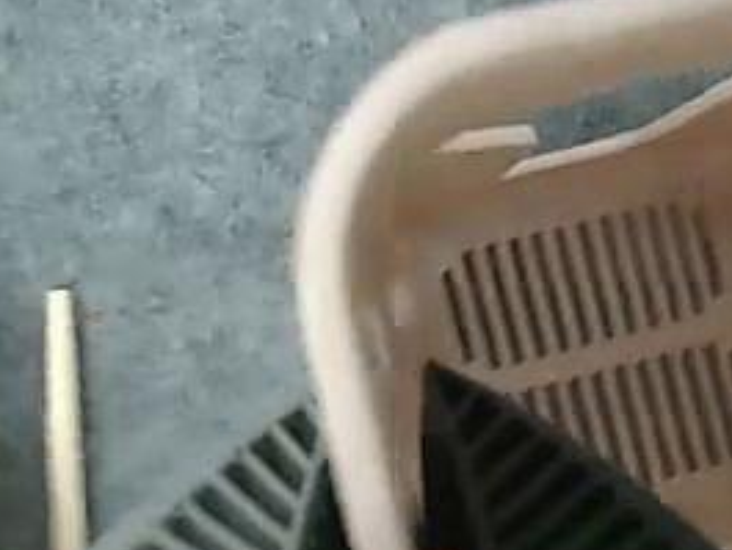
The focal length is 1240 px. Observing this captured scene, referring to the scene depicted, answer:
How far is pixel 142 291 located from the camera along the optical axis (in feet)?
0.798

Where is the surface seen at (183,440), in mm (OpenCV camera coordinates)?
(-34, 31, 241)

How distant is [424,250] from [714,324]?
0.062 m

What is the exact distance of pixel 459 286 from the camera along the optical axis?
0.250 m

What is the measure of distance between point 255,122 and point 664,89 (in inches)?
3.24

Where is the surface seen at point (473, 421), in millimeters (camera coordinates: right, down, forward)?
(11, 15, 125)

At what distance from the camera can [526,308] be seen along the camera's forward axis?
25.0 centimetres

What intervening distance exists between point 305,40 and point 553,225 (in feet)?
0.202

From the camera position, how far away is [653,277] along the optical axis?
9.86 inches

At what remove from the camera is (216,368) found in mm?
242

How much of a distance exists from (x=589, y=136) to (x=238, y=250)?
0.240 ft

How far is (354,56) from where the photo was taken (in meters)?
0.247

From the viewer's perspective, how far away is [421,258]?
9.81 inches

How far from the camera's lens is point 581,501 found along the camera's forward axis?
0.110m

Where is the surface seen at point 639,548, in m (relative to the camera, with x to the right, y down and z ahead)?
(0.022, 0.023, 0.101)

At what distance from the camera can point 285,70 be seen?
0.247 metres
